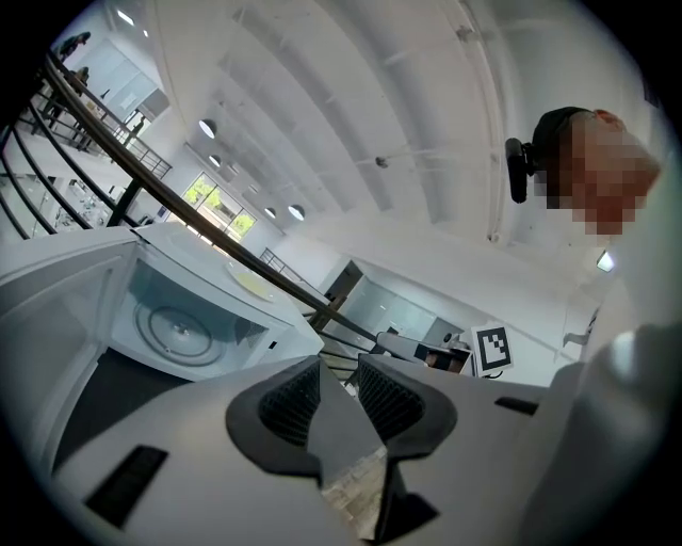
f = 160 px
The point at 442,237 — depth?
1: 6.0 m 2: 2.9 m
2: 2.9 m
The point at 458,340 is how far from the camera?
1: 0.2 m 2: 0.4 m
1: 0.2 m
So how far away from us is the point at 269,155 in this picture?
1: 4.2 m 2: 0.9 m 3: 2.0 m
1: 4.2 m
